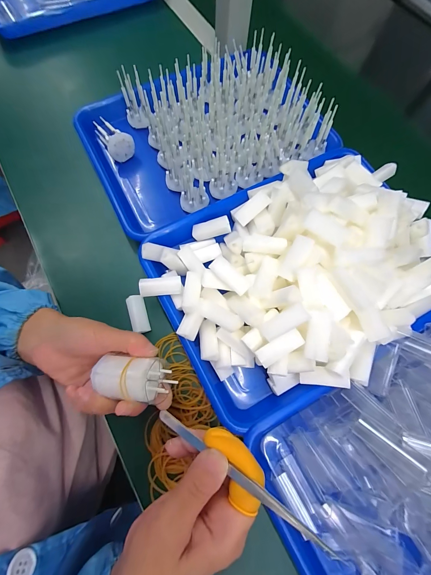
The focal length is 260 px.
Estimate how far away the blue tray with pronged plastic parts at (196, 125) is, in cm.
36.4
